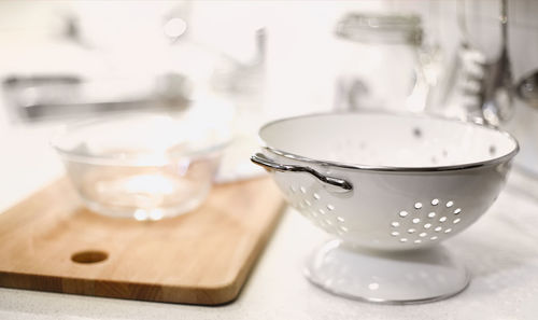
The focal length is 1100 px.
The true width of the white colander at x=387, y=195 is 0.228 m.
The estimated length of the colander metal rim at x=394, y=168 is 0.241 m.
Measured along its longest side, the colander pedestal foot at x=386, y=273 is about 0.158 m.
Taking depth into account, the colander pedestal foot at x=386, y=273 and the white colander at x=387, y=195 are 0.104 m apart.
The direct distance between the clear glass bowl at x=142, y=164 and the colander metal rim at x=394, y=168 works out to 0.406 m.
